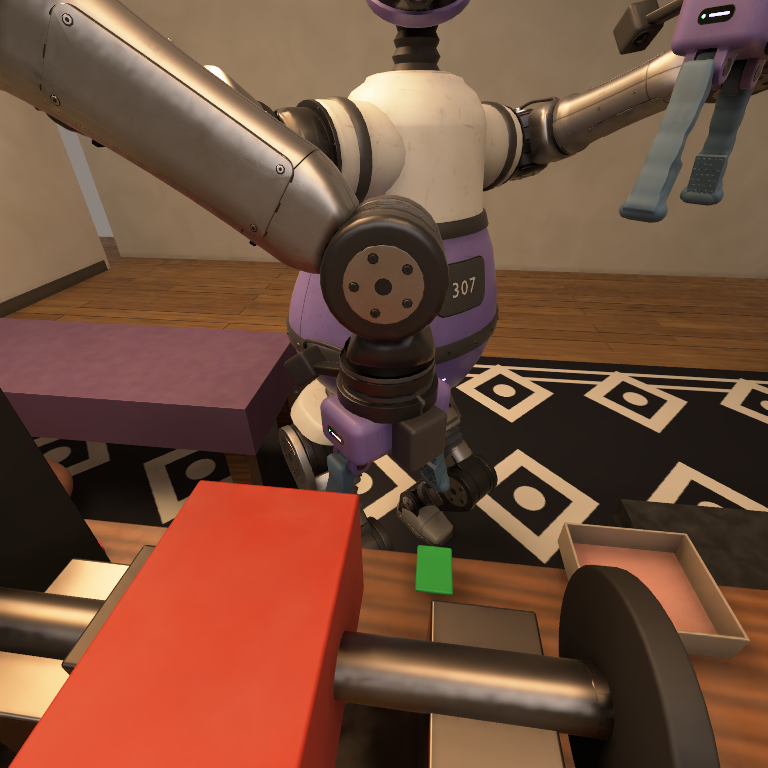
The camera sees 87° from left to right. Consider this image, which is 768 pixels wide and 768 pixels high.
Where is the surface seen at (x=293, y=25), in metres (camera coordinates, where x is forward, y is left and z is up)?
(2.859, 0.644, 2.552)

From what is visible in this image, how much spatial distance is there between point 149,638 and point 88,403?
113.9 centimetres

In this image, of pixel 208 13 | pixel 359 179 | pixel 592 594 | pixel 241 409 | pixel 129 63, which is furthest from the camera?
pixel 208 13

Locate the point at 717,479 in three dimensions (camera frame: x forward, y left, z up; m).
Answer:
(1.494, -1.241, -0.355)

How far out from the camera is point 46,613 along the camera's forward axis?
8.44 inches

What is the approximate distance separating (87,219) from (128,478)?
9.880 ft

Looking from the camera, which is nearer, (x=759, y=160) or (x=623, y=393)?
(x=623, y=393)

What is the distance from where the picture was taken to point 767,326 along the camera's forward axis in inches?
103.37

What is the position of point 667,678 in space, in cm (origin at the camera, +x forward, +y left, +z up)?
(15.1, -10.7, -11.1)

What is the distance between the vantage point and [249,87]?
3092 mm

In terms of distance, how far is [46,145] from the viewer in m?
3.005

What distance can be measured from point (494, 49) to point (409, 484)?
3087 millimetres

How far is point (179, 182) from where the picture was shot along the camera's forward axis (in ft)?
0.639

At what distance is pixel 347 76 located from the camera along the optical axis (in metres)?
2.983

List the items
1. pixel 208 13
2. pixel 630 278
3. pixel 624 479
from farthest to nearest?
pixel 630 278, pixel 208 13, pixel 624 479

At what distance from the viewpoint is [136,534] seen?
481 mm

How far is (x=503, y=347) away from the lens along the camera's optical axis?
2.391 meters

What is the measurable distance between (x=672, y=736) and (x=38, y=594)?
0.309 m

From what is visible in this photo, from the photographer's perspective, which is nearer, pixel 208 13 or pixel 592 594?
pixel 592 594

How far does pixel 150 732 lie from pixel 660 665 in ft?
0.628

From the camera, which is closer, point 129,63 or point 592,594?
point 129,63

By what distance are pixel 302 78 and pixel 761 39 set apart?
357.6 cm

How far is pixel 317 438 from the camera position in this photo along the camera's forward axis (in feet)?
2.799
